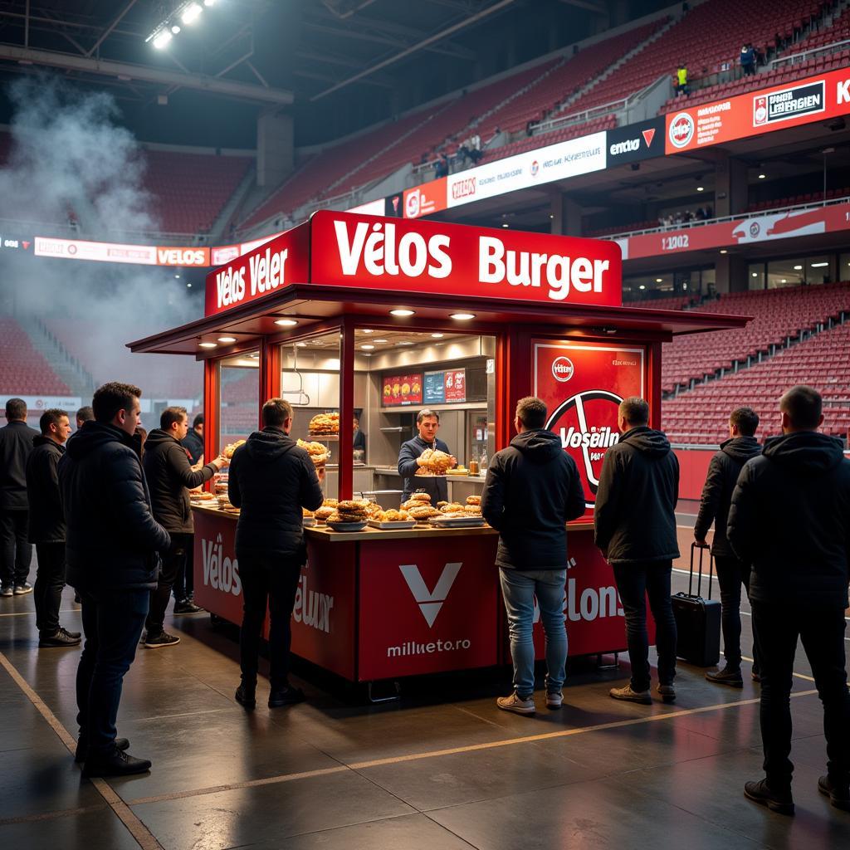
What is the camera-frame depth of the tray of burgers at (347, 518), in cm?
530.9
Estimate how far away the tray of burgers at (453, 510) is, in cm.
568.6
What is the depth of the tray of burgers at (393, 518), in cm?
558.8
